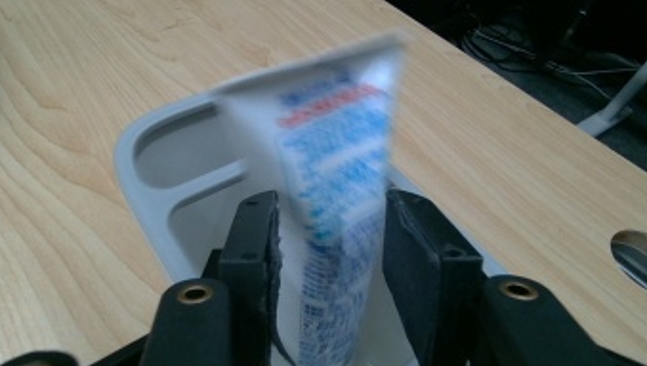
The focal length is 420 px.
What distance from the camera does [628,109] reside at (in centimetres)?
159.4

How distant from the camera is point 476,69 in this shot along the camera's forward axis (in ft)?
1.342

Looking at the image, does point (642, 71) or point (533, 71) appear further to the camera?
point (533, 71)

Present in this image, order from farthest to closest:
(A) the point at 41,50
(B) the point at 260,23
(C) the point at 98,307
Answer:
(B) the point at 260,23 > (A) the point at 41,50 > (C) the point at 98,307

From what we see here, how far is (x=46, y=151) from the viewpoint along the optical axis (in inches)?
10.37

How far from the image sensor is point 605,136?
1.546 metres

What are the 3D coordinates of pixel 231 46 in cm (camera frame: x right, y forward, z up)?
(-8.2, 36.9, 12.2)

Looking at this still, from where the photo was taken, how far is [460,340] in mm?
76

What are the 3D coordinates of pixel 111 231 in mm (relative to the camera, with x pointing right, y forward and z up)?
(-124, 234, -28)

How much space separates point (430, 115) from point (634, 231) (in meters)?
0.167

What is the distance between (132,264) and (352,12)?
34.0 centimetres

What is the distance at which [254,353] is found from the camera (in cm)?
7.4

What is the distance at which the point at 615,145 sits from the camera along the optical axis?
151.6 cm

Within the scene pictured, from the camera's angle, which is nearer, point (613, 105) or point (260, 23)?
point (260, 23)

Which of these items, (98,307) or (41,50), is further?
(41,50)

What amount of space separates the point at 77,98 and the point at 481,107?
0.328 m

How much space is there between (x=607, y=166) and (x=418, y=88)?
0.534 ft

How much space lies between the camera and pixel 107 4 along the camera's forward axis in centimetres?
38.3

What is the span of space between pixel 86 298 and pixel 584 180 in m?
0.353

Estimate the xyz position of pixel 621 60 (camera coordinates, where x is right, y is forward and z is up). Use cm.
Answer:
(128.4, 187.7, 53.2)

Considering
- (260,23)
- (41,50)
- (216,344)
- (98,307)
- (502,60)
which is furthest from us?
(502,60)

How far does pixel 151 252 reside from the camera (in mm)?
230
